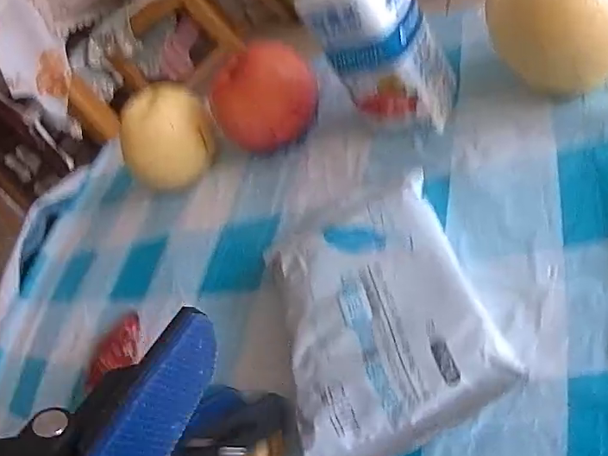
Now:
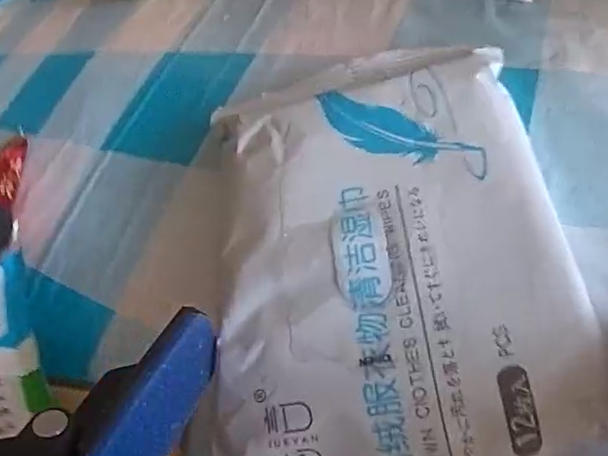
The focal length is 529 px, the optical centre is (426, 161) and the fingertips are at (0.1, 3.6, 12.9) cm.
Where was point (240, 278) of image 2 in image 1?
[297, 335]
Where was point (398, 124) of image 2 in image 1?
[364, 234]
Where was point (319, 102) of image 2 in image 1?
[322, 233]
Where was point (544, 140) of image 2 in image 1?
[456, 216]
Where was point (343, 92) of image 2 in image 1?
[334, 224]
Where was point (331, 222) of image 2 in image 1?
[338, 292]
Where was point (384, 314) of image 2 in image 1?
[371, 330]
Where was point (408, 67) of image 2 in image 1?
[367, 200]
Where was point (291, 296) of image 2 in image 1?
[324, 335]
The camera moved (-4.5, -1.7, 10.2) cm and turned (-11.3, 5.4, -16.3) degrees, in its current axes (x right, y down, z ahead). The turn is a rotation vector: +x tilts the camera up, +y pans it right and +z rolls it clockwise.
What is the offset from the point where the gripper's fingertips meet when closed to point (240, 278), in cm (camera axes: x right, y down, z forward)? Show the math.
Match in image 1: (297, 335)
Lens distortion: significant, but it mostly cancels in the depth
Corrected for the turn = (297, 335) rotated by (11.3, -5.4, 16.3) degrees = (220, 181)
Shift in y = 181 - 278 = -97 px
Pixels from centre = 181 - 161 = 20 px
Depth = (focal length * move down - pixels from centre * move ahead) / shift = (529 * (-1.7) - 20 * 10.2) / (-97) = (-899.3 - 204) / (-97) = -1103.3 / (-97) = 11.4 cm
Right of the camera ~ -4.2 cm
Down from the camera ~ 2.7 cm
Offset = (right, down, depth) - fingertips = (-4.2, 2.7, 11.4) - (0.1, 3.6, 12.9) = (-4.3, -0.9, -1.5) cm
Between the fingers? maybe
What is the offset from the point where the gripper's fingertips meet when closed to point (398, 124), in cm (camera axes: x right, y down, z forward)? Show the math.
Match in image 1: (364, 234)
Lens distortion: small
Corrected for the turn = (364, 234) rotated by (11.3, -5.4, 16.3) degrees = (310, 103)
Shift in x = 310 - 398 = -88 px
Pixels from centre = 310 - 426 = -116 px
Depth = (focal length * move right - pixels from centre * move ahead) / shift = (529 * (-4.5) - (-116) * 10.2) / (-88) = (-2380.5 - (-1183.2)) / (-88) = -1197.3 / (-88) = 13.6 cm
Right of the camera = (x - centre x) * depth / focal length = (398 - 426) * 13.6 / 529 = -0.7 cm
Down from the camera = (y - centre y) * depth / focal length = (124 - 161) * 13.6 / 529 = -1.0 cm
Offset = (right, down, depth) - fingertips = (-0.7, -1.0, 13.6) - (0.1, 3.6, 12.9) = (-0.8, -4.6, 0.7) cm
Between the fingers? no
